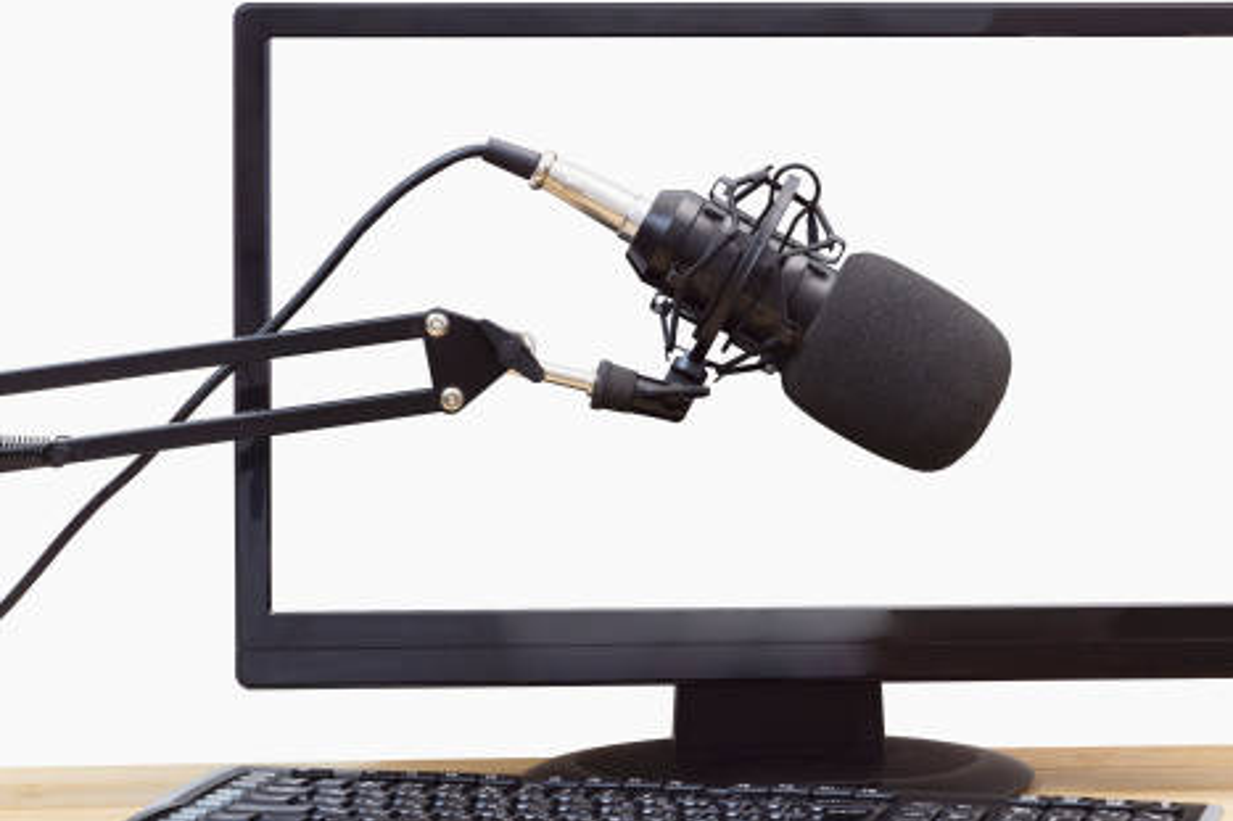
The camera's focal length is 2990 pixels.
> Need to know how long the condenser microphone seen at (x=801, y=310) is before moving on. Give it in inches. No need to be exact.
9
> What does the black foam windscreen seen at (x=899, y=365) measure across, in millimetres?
75
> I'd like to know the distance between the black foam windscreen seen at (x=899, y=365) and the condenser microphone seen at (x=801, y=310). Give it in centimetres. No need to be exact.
5
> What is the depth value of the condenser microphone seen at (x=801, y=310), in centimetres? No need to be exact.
127
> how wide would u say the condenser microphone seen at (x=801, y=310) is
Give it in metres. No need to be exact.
0.06
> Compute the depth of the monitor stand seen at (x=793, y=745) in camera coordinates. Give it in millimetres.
1427
